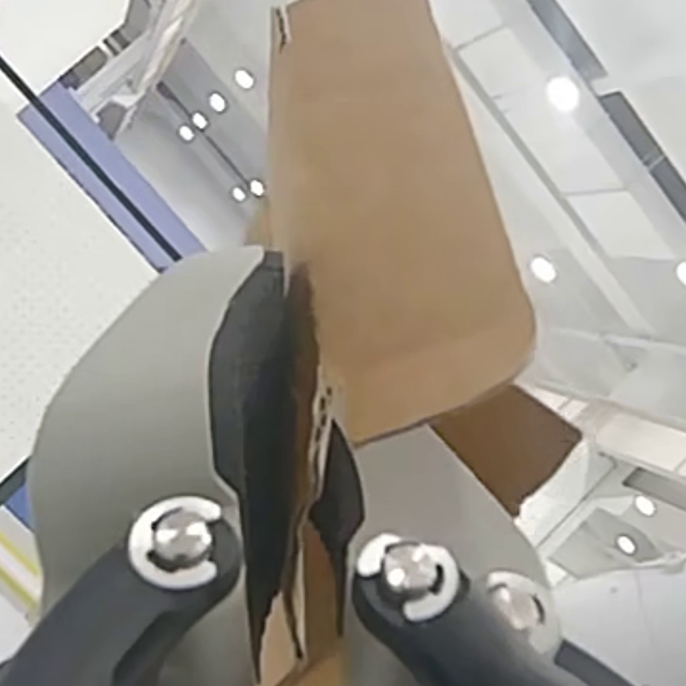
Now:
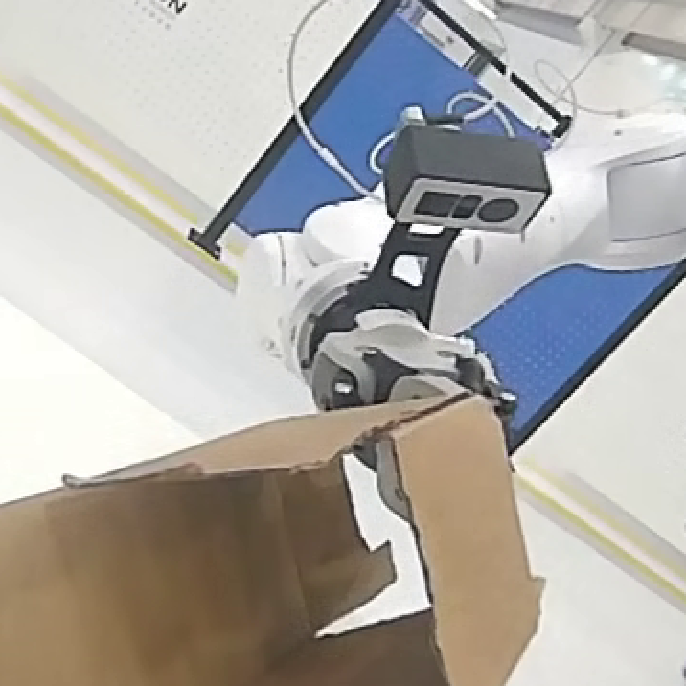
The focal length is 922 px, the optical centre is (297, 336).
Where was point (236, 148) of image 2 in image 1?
[18, 431]
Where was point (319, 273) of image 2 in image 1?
hidden
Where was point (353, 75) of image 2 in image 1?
hidden
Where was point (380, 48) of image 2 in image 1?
hidden
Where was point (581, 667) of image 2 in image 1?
out of view
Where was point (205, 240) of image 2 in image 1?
out of view
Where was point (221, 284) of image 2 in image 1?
out of view
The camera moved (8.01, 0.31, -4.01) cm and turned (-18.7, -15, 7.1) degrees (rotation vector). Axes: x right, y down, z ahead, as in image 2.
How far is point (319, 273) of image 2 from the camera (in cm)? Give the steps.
Same point in image 1: hidden, so can't triangulate
Estimated depth ≈ 50.5 cm
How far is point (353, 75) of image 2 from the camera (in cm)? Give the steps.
Same point in image 1: hidden, so can't triangulate
Estimated depth ≈ 304.8 cm
